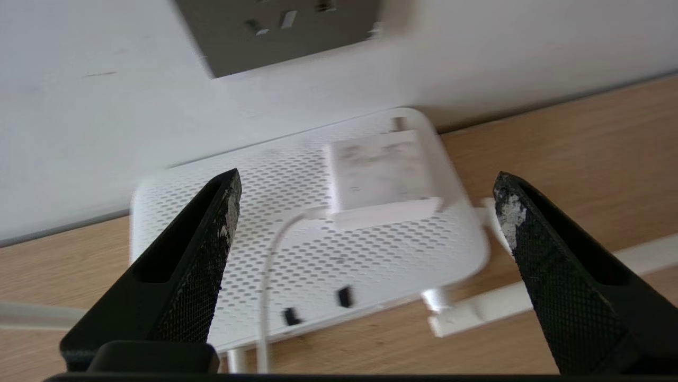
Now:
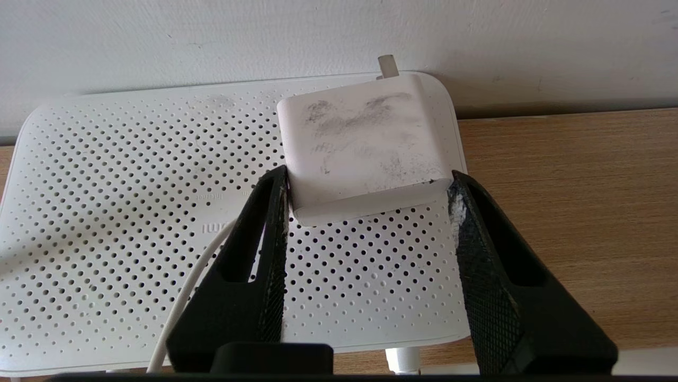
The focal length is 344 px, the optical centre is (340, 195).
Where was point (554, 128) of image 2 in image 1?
[506, 128]
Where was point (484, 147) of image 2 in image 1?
[460, 150]
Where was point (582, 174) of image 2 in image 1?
[533, 154]
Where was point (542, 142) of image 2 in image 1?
[500, 138]
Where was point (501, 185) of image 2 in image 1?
[479, 173]
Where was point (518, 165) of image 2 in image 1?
[487, 157]
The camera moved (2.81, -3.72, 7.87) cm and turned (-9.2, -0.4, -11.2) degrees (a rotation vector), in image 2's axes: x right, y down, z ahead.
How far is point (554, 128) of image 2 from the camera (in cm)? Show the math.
In image 1: (506, 128)
Lens distortion: small
Without the rotation = (506, 128) rotated by (9.2, 0.4, 11.2) degrees = (531, 104)
Disparity in y = 104 - 128 = -24 px
Pixels from centre = 104 - 195 = -91 px
Depth = (focal length * move down - pixels from centre * move ahead) / disparity = (344 * (-3.72) - (-91) * 7.87) / (-24) = (-1279.68 - (-716.17)) / (-24) = -563.51 / (-24) = 23.5 cm
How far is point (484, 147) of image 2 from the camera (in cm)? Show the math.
In image 1: (460, 150)
Lens distortion: small
Without the rotation = (460, 150) rotated by (9.2, 0.4, 11.2) degrees = (478, 118)
Disparity in y = 118 - 147 = -29 px
Pixels from centre = 118 - 195 = -77 px
Depth = (focal length * move down - pixels from centre * move ahead) / disparity = (344 * (-3.72) - (-77) * 7.87) / (-29) = (-1279.68 - (-605.99)) / (-29) = -673.69 / (-29) = 23.2 cm
